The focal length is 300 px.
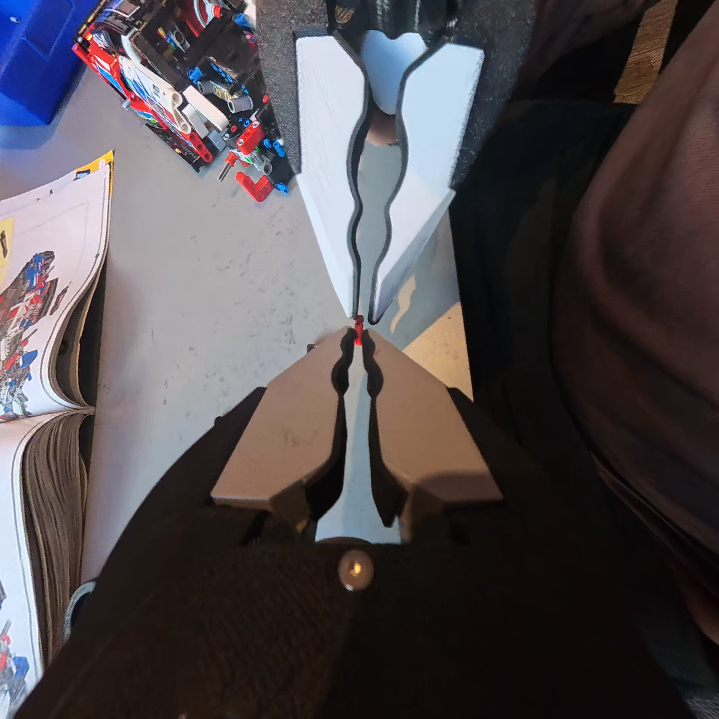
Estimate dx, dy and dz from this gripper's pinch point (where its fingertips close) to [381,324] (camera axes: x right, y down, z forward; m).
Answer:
(0.014, -0.007, 0.033)

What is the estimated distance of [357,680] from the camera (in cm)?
3.9

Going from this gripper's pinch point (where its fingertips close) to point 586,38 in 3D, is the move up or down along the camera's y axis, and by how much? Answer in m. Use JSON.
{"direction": "up", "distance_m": 0.208}

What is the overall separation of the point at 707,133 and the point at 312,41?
168 mm

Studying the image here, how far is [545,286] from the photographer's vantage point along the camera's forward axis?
0.783ft

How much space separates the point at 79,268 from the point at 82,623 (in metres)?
0.334

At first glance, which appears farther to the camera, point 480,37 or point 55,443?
point 55,443

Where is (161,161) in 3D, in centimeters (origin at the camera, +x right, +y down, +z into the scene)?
(-18.4, -18.5, 28.1)

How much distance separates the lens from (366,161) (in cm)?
21.4

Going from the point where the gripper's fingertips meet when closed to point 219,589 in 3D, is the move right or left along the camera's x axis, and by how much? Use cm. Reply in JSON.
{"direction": "left", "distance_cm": 2.2}

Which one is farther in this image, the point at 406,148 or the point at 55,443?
the point at 55,443

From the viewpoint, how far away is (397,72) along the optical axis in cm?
12.3

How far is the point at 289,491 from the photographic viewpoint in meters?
0.066

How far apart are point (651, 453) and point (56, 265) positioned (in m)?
0.487

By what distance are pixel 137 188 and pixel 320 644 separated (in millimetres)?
372

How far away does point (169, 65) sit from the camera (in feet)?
0.704

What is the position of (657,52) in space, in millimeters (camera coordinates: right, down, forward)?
(843, -868, 853)

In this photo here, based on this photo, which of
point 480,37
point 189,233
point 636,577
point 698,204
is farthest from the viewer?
point 189,233

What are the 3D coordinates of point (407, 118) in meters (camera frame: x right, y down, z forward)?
(0.017, -0.087, 0.109)

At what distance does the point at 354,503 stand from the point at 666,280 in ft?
0.620

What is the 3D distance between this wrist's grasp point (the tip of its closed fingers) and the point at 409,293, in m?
0.051

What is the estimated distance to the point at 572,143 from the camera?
256mm

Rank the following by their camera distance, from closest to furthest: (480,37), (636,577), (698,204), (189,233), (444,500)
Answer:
(444,500) → (480,37) → (698,204) → (636,577) → (189,233)

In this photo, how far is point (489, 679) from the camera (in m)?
0.039

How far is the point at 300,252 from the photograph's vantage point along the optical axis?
21.4 centimetres

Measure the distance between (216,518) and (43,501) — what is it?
233 millimetres

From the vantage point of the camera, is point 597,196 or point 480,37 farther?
point 597,196
